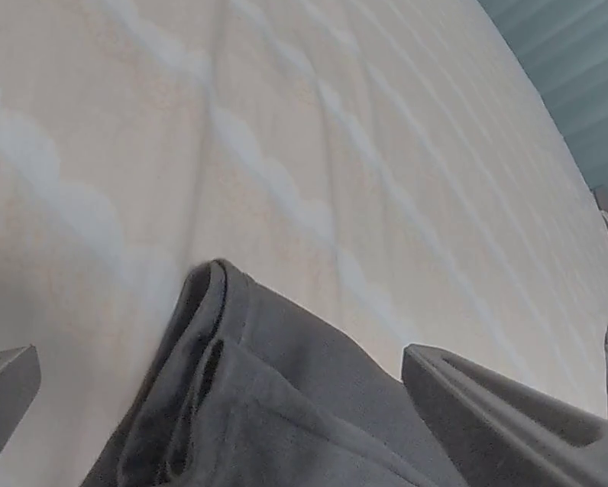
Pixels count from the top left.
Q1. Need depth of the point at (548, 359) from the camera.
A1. About 15.5 in

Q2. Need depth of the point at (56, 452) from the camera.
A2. About 3.4 in

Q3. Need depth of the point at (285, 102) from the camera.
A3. About 7.5 in

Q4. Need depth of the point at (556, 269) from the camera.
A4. About 20.3 in

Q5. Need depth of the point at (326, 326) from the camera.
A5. About 6.0 in

